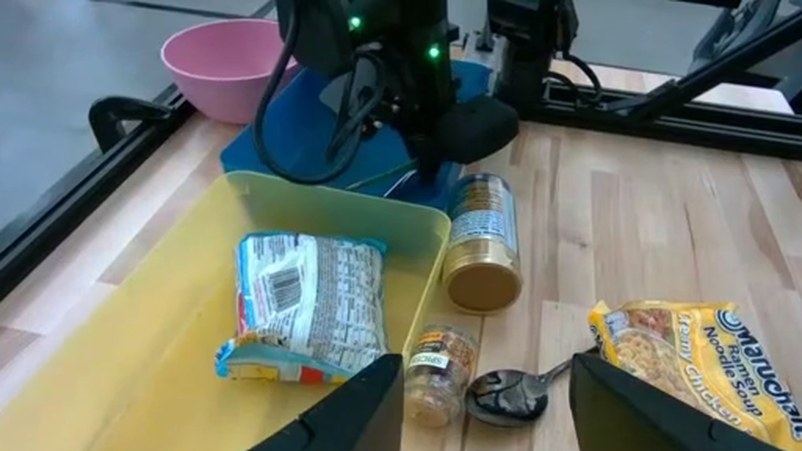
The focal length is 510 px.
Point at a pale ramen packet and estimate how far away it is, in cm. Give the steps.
Position in the image: (312, 304)
Edge pixels: (236, 303), (383, 313)
Size in pixels = √((383 - 236)² + (313 - 303)²) = 147 px
Physical size ≈ 9.7 cm
Distance from the camera = focal length · physical size / size in pixels = 510 · 9.7 / 147 = 33.7 cm
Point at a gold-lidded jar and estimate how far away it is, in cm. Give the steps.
Position in the image: (483, 240)
Edge pixels: (448, 242), (517, 242)
Size in pixels = 517 - 448 = 69 px
Physical size ≈ 5.2 cm
Distance from the camera = focal length · physical size / size in pixels = 510 · 5.2 / 69 = 38.4 cm
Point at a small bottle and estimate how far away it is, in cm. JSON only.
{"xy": [436, 371], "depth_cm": 31.5}
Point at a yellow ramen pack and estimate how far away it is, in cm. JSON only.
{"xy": [715, 379], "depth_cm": 32.6}
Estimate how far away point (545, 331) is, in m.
0.392
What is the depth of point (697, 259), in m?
0.460
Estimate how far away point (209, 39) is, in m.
0.561
